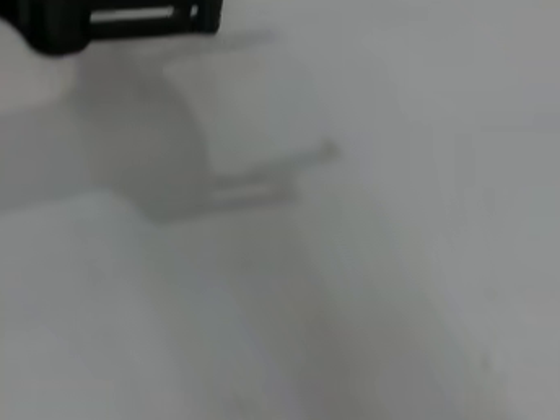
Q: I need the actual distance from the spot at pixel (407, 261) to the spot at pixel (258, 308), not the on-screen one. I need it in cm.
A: 6.5 cm.
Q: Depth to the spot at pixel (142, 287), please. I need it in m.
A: 0.355 m.
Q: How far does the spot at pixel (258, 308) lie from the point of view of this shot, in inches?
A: 14.1 in.
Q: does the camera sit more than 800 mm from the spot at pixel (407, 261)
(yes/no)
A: No.
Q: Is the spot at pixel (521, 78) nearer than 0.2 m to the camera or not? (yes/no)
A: No.
